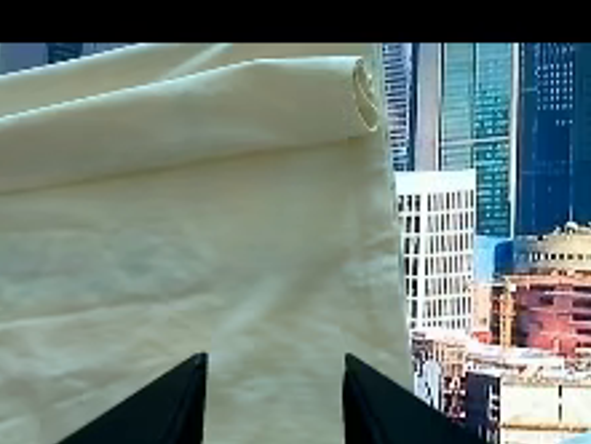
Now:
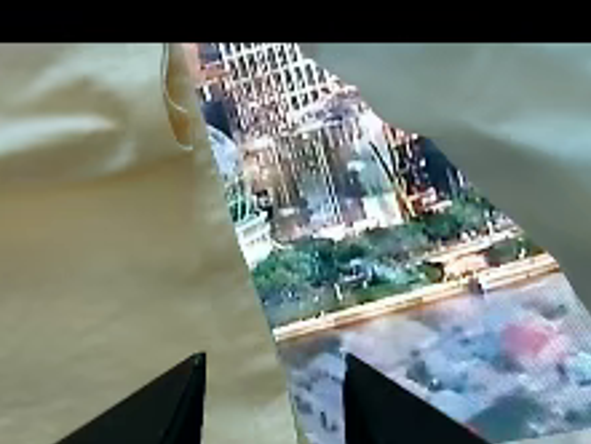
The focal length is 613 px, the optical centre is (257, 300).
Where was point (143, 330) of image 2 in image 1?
out of view
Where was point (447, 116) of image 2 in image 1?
out of view
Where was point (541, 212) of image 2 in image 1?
out of view
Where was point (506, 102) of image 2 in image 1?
out of view
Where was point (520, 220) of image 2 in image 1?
out of view
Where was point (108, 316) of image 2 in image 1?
out of view
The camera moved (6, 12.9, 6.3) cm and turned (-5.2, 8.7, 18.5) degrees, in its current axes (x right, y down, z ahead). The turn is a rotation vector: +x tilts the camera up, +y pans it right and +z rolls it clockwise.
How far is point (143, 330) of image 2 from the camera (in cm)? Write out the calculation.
Same point in image 1: out of view, so can't triangulate
Estimated depth ≈ 31.0 cm
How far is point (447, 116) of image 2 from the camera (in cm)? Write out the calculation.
Same point in image 1: out of view, so can't triangulate
Estimated depth ≈ 20.9 cm
